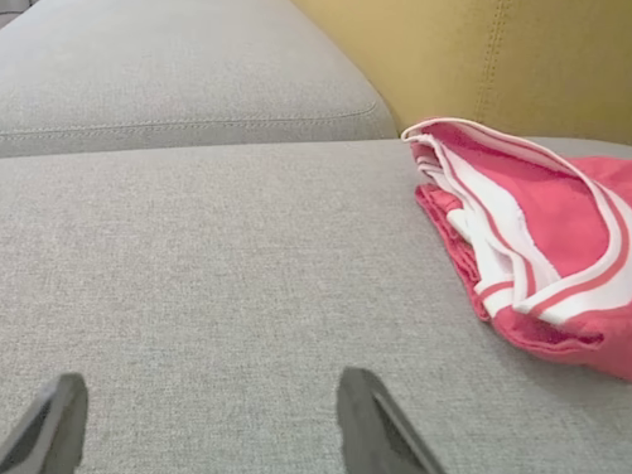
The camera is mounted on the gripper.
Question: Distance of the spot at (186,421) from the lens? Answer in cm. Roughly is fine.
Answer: 20 centimeters

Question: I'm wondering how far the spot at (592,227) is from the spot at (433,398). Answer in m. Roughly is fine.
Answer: 0.12 meters

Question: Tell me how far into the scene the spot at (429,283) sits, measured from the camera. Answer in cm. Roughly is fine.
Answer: 29 centimeters

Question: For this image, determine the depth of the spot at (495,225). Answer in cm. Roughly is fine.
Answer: 29 centimeters

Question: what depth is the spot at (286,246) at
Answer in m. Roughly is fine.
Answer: 0.31 meters

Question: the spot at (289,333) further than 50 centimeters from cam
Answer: no

